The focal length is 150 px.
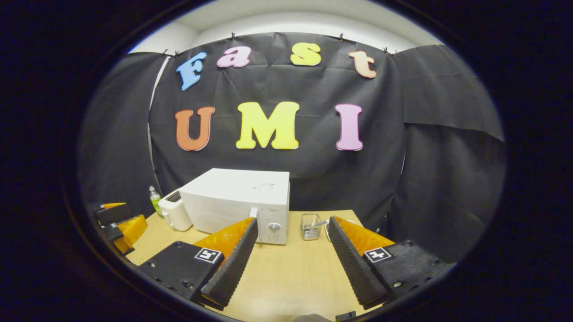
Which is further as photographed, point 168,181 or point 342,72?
point 168,181

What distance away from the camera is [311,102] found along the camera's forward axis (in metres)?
0.760

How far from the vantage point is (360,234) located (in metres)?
0.097

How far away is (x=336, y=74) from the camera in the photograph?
2.276 ft

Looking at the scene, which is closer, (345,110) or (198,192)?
(198,192)

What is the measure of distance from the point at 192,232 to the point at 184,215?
10.0cm

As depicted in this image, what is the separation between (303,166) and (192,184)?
1.995ft

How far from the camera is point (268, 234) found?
0.471m

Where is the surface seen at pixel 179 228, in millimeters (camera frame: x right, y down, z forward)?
(-525, 349, 468)

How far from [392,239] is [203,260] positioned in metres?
1.272

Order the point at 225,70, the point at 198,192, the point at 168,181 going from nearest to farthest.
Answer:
the point at 198,192 → the point at 225,70 → the point at 168,181

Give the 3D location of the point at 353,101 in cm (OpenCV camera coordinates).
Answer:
(40.1, -44.0, 72.8)

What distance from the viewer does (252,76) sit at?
2.265 ft

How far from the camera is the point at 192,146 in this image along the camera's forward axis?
2.592ft

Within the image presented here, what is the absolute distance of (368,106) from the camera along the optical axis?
2.352ft

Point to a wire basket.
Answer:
(310, 226)

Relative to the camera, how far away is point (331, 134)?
78.8cm

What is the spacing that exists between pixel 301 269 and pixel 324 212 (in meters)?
0.449
